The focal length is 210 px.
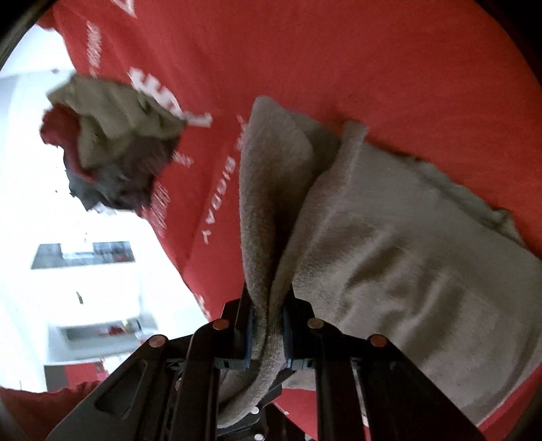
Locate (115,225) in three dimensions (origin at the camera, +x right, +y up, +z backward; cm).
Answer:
(-261.4, 9.3, -293.5)

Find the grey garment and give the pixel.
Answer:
(407, 254)

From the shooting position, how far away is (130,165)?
2.035 ft

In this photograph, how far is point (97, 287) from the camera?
2566 millimetres

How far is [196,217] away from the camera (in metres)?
0.525

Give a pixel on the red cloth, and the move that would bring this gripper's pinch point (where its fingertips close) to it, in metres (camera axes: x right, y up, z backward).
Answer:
[339, 68], offset (0.055, 0.161, 0.013)

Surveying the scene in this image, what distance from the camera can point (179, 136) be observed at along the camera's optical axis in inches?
23.96

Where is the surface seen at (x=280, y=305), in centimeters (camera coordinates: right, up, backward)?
(0.7, -3.5, -9.5)

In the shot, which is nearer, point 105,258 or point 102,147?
point 102,147

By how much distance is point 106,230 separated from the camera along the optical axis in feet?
9.238

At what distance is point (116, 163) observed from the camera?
1.921ft

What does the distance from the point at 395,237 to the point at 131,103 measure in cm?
73.0

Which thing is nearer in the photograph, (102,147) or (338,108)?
(338,108)

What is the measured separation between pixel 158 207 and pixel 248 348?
0.749 m

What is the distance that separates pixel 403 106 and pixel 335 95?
2.59 inches

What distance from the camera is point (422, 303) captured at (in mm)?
160

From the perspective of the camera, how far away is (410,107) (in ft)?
0.361

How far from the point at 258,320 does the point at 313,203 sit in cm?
7.4

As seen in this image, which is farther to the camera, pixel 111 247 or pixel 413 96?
pixel 111 247
